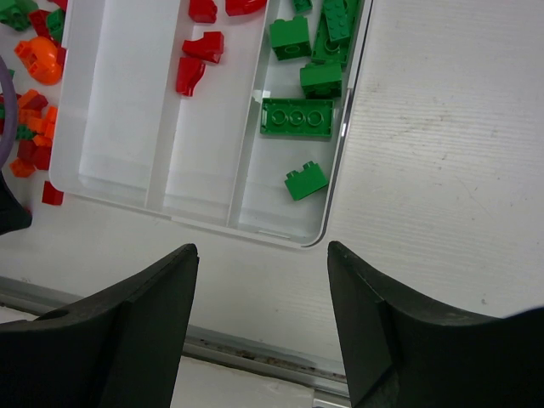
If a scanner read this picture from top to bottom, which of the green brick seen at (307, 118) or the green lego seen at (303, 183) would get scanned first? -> The green brick
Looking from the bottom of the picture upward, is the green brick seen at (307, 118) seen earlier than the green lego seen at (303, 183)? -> No
